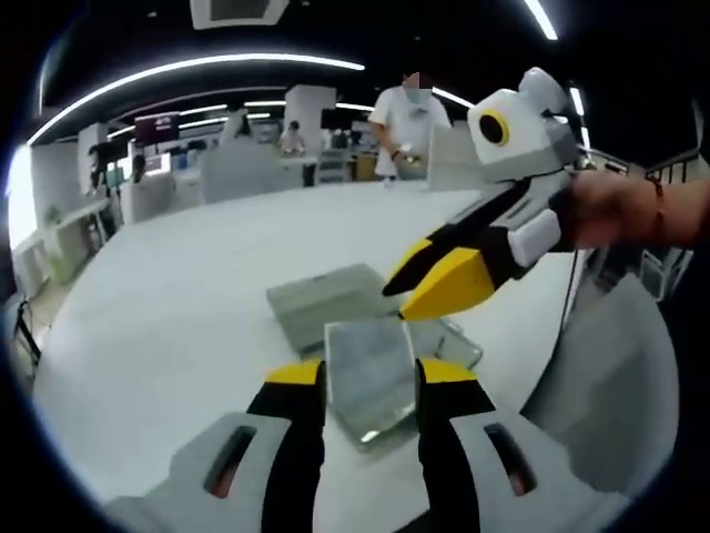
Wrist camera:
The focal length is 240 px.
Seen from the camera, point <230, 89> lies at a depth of 337.0 cm.
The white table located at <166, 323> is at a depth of 26.9 cm.
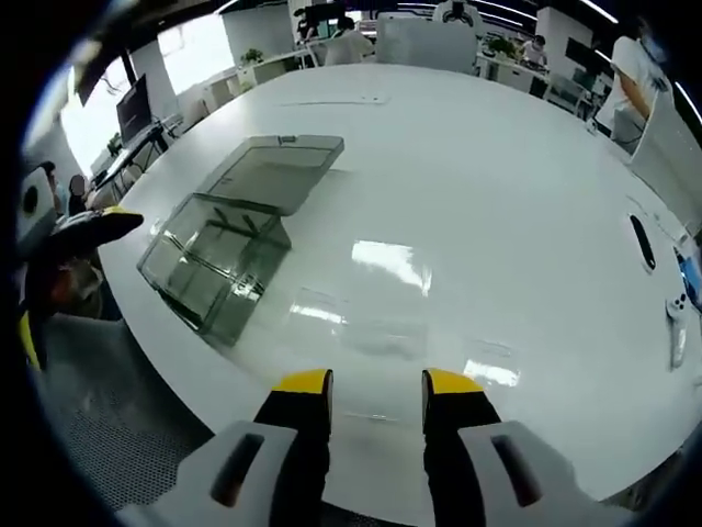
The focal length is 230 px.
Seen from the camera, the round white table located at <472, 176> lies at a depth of 25.4 cm.
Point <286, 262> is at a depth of 20.3 cm.
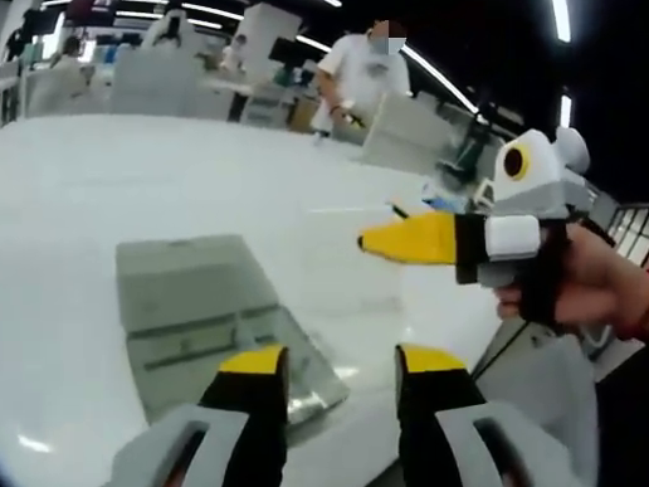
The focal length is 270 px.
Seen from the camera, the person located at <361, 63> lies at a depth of 126.8 cm.
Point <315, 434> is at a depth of 19.8 cm.
